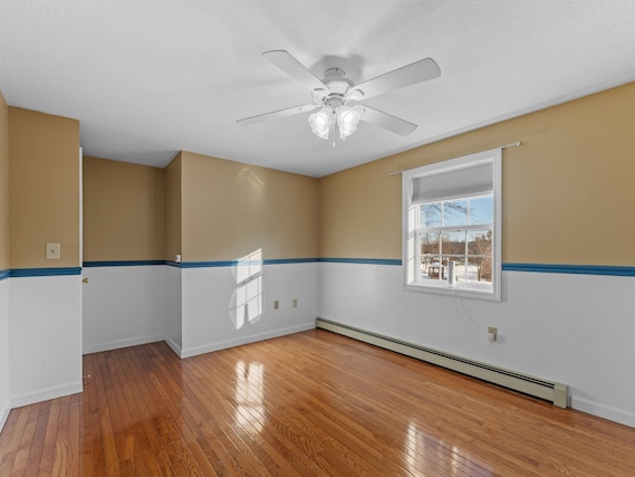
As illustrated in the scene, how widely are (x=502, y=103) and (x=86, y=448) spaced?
3.78 metres

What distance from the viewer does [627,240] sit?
2.27 m

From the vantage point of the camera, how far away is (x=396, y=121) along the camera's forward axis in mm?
2179

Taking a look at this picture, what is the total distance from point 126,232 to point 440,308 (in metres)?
3.80

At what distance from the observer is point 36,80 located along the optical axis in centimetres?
210

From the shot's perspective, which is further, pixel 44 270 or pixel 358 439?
pixel 44 270

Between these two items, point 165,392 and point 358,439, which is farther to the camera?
point 165,392

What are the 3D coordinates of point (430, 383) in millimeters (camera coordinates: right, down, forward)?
(1011, 1306, 2898)

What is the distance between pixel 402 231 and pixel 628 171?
1931 mm

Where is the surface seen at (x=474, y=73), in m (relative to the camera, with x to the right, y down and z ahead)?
(1.02, -1.07, 2.10)

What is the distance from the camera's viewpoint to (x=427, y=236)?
3631 millimetres

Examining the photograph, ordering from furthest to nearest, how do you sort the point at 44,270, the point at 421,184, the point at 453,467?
1. the point at 421,184
2. the point at 44,270
3. the point at 453,467

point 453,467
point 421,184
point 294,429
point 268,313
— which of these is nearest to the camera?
point 453,467

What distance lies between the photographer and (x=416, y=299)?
3.60 metres

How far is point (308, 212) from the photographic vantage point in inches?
193

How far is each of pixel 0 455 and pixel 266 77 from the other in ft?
9.38

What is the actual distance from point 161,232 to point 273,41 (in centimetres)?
326

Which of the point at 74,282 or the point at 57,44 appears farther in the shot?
the point at 74,282

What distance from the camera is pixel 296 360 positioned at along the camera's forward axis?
3.47 m

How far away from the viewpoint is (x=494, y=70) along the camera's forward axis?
6.81 feet

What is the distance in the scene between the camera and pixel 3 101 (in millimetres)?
2317

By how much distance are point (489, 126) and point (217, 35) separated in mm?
2504

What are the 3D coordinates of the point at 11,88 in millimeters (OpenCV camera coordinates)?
(-2160, -1056, 2189)
